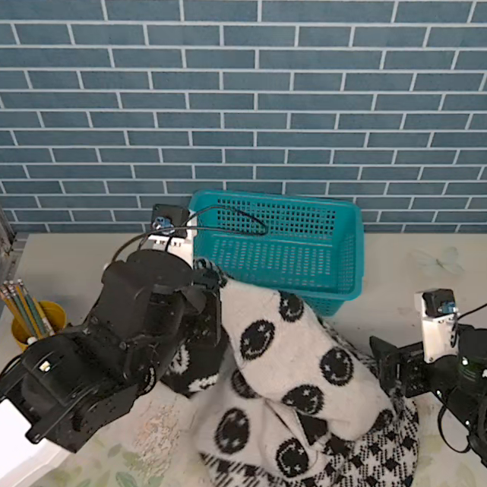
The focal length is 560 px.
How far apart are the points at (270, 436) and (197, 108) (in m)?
0.60
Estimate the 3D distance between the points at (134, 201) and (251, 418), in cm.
57.6
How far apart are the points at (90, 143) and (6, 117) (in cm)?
15.6
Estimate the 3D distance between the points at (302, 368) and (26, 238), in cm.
73.1
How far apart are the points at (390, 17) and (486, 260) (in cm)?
56.9
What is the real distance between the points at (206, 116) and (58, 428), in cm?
75.6
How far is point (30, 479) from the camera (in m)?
0.43
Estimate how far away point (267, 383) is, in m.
0.79
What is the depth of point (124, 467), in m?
0.90
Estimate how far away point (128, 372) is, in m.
0.46
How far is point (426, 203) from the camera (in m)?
1.20
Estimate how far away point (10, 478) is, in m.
0.41
